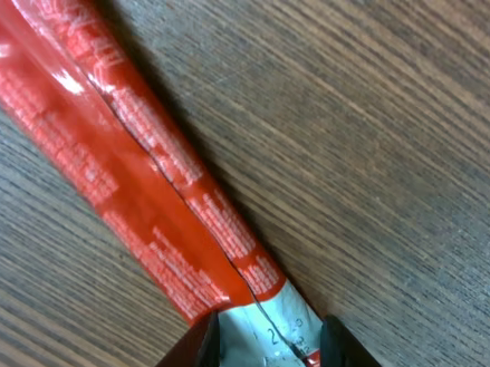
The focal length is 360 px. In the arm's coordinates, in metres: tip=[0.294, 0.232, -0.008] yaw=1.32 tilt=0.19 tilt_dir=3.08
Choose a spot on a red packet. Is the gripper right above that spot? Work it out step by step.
Red packet: at (36, 48)
Going straight down, the gripper lands at: (269, 332)
Error right in the picture: about -0.052 m
Error up in the picture: about 0.070 m
Picture right, in the arm's axes = (cos(yaw), sin(yaw)) = (cos(1.32), sin(1.32)) = (0.248, 0.969)
Picture up, in the arm's axes = (-sin(yaw), cos(yaw)) = (-0.969, 0.248)
Move = error right * picture right + error up * picture up = -0.052 * (0.248, 0.969) + 0.070 * (-0.969, 0.248) = (-0.081, -0.033) m
Goal = tip + move = (0.294, 0.232) + (-0.081, -0.033) = (0.213, 0.199) m
Length of the move = sqrt((-0.081)^2 + (-0.033)^2) = 0.087 m
Lined up (within 0.02 m)? 0.087 >= 0.02, so no
